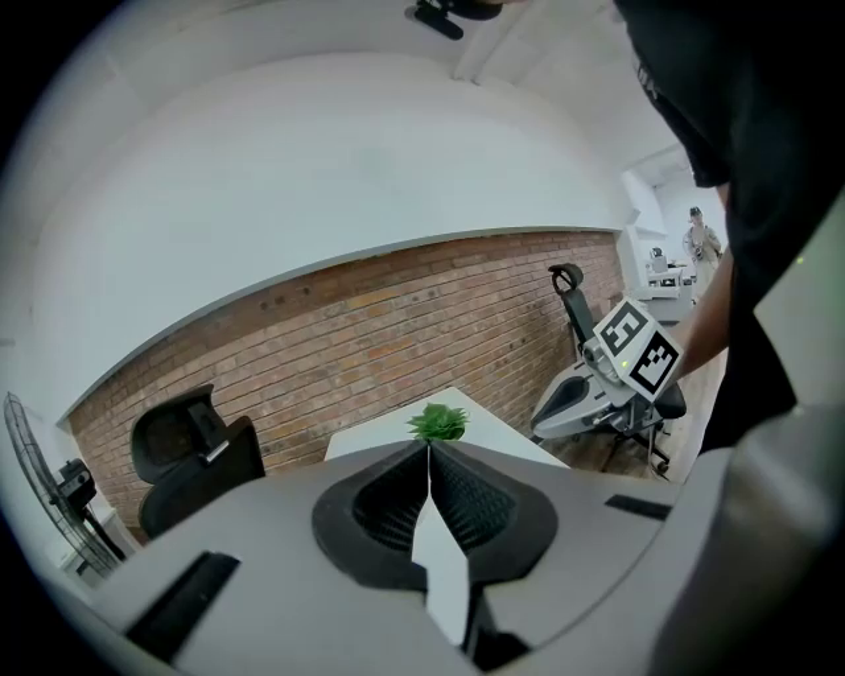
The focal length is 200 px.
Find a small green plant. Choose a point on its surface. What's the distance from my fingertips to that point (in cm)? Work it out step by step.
Where the fingertips would meet: pixel (439, 431), depth ~ 11.0 cm
Small green plant: pixel (444, 423), depth ~ 44.7 cm
Forward = object depth - fingertip depth = 44.7 - 11.0 = 33.7 cm
Right of the fingertips ~ 3.6 cm
Down from the fingertips ~ 14.4 cm
Straight-line distance = sqrt(forward**2 + right**2 + down**2) = sqrt(33.7**2 + 3.6**2 + 14.4**2) = 36.8 cm
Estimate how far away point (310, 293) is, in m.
0.761
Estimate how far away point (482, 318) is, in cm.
104.8
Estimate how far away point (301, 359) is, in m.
0.757
